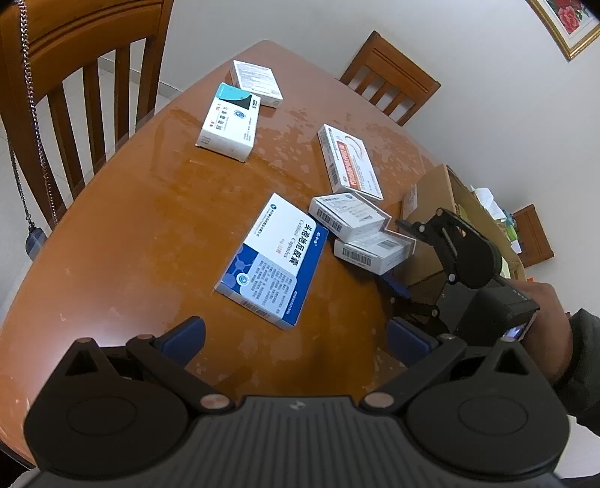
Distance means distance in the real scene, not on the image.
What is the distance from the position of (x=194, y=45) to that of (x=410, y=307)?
146.8 centimetres

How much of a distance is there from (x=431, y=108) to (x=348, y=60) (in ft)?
1.482

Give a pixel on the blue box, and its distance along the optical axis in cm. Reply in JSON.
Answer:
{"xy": [271, 259], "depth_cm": 24.4}

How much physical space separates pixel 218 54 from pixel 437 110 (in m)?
1.094

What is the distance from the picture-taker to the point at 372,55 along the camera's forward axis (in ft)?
2.972

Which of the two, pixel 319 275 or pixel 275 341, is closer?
pixel 275 341

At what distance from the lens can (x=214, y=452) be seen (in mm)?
41

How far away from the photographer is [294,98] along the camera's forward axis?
1.452 ft

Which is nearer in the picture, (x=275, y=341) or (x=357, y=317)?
(x=275, y=341)

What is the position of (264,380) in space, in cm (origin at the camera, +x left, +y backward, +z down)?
(2.6, -21.2, 10.4)

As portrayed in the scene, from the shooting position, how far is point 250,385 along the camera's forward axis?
0.204 metres

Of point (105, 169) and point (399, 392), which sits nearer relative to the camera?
point (399, 392)

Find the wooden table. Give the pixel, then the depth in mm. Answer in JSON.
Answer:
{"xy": [131, 233], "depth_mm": 205}

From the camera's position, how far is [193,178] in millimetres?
261

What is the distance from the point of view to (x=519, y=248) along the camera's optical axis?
3.921ft

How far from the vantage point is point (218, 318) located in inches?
8.53

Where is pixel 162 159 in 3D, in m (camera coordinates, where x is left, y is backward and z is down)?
(0.137, -0.251, -0.095)

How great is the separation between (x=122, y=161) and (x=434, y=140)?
1408 mm

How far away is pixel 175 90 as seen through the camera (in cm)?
126.6
